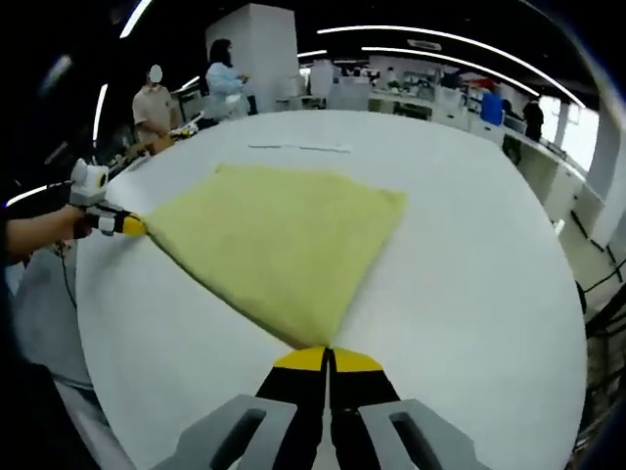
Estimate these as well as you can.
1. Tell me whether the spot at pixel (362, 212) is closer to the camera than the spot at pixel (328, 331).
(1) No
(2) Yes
(1) No
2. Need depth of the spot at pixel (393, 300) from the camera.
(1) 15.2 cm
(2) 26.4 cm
(1) 15.2 cm
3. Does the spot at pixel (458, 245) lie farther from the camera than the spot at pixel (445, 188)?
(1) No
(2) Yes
(1) No
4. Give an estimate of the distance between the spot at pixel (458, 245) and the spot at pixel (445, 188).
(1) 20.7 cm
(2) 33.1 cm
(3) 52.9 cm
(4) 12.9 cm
(4) 12.9 cm
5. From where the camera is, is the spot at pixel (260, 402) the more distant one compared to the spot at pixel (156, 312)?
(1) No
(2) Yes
(1) No
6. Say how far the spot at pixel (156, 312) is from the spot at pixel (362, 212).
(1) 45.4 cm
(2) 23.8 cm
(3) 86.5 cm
(2) 23.8 cm
